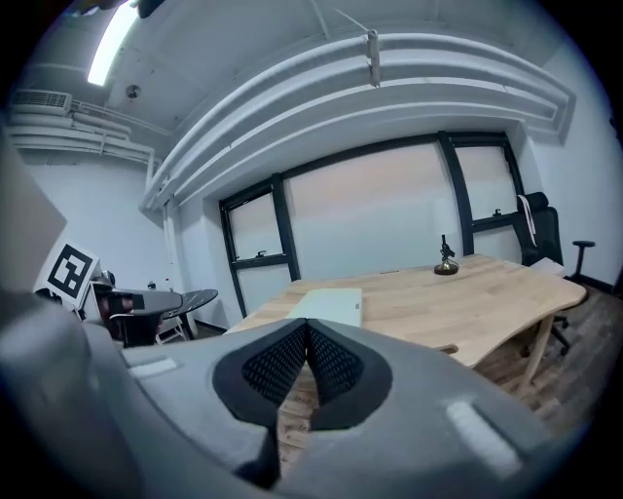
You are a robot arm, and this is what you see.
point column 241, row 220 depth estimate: 5 ft.
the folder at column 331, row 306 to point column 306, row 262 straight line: 3 ft.
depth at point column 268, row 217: 5 ft.
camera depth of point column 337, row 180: 4 ft.
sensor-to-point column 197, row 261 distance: 5 ft.
